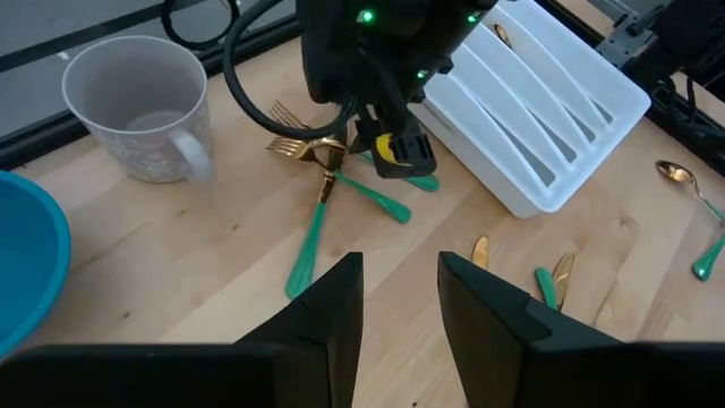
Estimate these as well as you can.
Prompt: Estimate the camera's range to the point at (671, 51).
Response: 518 millimetres

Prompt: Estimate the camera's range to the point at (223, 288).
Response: 324 millimetres

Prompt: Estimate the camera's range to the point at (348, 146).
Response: 415 millimetres

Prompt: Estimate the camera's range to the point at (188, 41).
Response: 1433 millimetres

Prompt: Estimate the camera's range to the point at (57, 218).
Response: 258 millimetres

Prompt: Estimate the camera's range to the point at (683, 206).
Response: 498 millimetres

